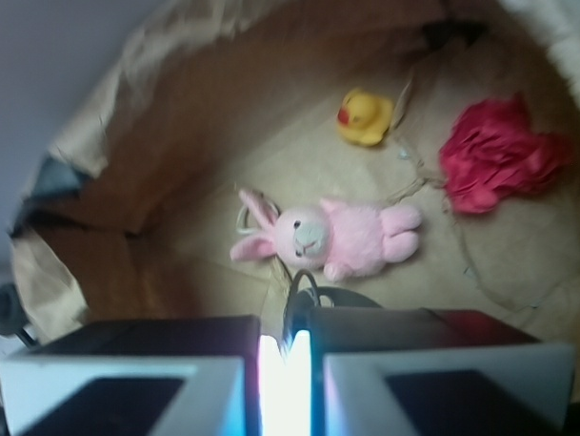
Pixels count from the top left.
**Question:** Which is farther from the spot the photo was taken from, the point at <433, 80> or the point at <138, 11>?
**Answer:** point at <433, 80>

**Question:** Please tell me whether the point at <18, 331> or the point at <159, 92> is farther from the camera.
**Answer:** point at <18, 331>

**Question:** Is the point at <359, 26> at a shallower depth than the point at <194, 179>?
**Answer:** Yes

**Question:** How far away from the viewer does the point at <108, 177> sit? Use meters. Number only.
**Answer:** 0.165

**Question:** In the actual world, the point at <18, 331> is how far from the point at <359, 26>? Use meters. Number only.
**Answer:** 0.350

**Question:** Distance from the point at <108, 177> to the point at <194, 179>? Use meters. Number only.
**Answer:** 0.065

